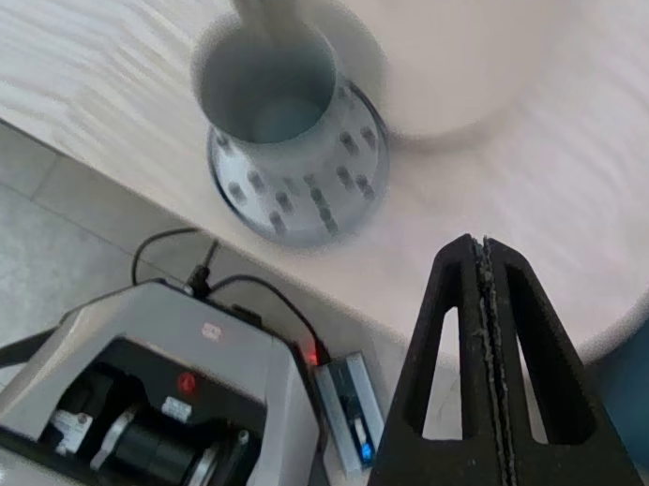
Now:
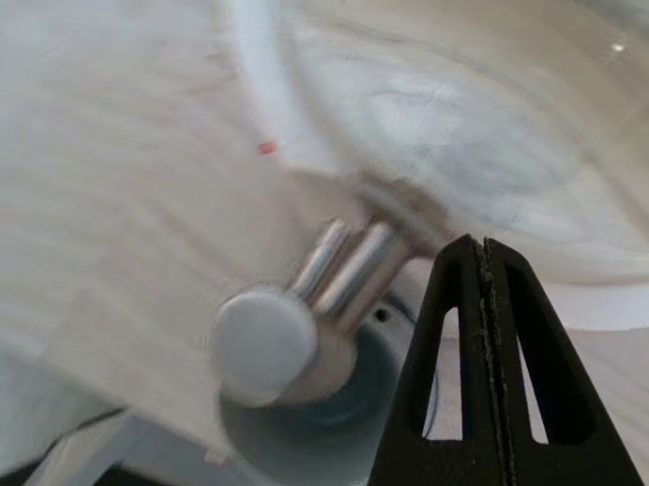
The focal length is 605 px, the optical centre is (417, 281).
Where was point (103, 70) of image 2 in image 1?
out of view
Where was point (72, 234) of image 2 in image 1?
[79, 39]
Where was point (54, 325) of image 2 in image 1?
[61, 113]
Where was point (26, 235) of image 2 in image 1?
[41, 38]
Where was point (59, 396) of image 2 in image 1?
[74, 291]
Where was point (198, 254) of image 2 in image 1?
[182, 62]
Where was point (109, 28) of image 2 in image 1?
out of view
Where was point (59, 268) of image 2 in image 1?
[67, 66]
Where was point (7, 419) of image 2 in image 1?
[25, 309]
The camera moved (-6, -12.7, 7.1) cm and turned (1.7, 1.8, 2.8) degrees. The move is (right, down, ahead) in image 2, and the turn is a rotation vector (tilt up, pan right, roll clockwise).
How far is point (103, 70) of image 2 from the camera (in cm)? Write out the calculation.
Same point in image 1: out of view, so can't triangulate
Estimated depth ≈ 39.2 cm
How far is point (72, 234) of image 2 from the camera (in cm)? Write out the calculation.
Same point in image 1: (79, 39)
Lens distortion: small
With the camera's turn undone = (79, 39) rotated by (-1.7, -1.8, -2.8) degrees = (46, 73)
Disparity in y = 73 - 234 = -161 px
Pixels from centre = 73 - 281 = -208 px
Depth = (focal length · move down - pixels from centre · move ahead) / disparity = (605 · (-12.7) - (-208) · 7.1) / (-161) = (-7683.5 - (-1476.8)) / (-161) = -6206.7 / (-161) = 38.6 cm
